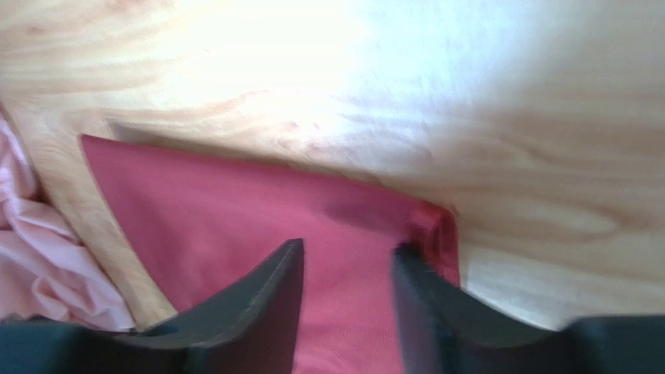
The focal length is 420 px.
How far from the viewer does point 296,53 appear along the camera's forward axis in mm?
144

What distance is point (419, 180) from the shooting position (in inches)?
5.25

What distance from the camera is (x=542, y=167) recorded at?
0.345 feet

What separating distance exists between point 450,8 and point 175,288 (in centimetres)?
27.2

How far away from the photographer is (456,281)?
0.14 metres

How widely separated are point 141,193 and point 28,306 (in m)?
0.33

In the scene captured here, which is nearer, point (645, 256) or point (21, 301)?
point (645, 256)

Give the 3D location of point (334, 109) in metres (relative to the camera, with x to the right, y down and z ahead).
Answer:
(0.001, -0.026, 0.144)

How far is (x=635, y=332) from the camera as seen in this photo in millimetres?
32

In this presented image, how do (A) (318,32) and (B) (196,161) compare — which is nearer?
(A) (318,32)

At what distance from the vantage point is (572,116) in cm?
9.5

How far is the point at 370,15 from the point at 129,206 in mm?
227

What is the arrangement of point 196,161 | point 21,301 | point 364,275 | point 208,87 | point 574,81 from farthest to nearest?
point 21,301
point 196,161
point 208,87
point 364,275
point 574,81

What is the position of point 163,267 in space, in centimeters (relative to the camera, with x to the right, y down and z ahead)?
(-11.8, 5.6, 29.7)

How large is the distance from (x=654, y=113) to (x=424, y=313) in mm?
64

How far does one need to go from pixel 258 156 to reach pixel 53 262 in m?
0.45

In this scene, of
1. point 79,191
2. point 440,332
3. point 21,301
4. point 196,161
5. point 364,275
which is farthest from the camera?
point 21,301

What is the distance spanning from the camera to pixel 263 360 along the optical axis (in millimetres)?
81

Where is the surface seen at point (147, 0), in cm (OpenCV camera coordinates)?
(-8.0, -8.1, 18.7)

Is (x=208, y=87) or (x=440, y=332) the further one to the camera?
(x=208, y=87)

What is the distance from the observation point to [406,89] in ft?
0.40

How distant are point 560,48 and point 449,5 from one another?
28mm

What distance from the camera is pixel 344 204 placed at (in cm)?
15.2
